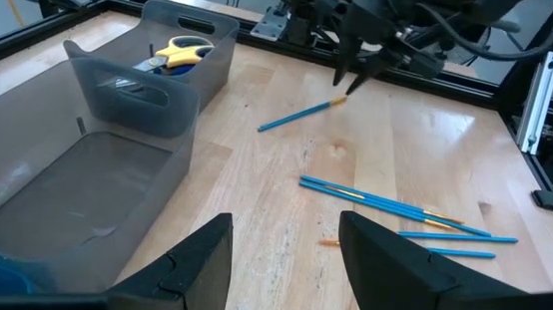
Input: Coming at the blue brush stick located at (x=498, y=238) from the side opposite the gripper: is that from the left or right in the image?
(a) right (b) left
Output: a
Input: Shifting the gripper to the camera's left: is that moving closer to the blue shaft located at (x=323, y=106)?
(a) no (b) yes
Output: a
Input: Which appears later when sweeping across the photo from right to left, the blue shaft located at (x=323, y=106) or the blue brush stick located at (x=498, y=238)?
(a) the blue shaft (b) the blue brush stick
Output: a
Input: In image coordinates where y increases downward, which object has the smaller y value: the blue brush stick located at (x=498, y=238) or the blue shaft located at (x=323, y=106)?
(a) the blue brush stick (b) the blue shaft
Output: b
